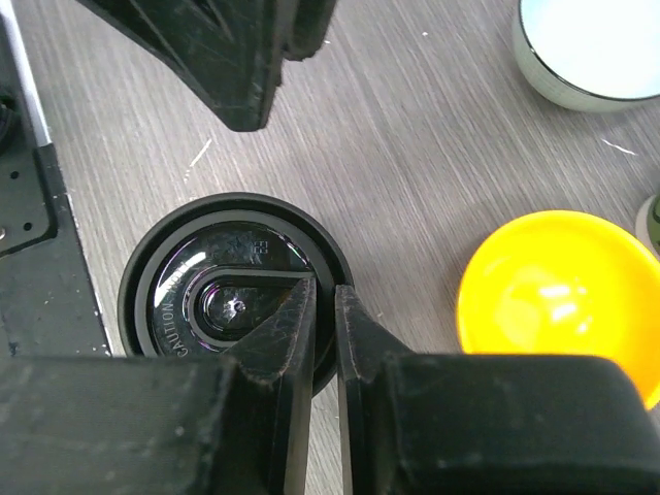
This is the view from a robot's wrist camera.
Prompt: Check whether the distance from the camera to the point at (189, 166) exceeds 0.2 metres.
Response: Yes

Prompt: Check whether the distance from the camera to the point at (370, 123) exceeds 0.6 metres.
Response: No

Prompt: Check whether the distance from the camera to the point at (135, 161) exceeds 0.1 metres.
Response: Yes

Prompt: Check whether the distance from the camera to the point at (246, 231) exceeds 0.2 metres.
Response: No

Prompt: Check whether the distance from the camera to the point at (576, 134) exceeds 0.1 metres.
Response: Yes

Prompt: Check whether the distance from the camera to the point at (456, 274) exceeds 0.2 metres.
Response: Yes

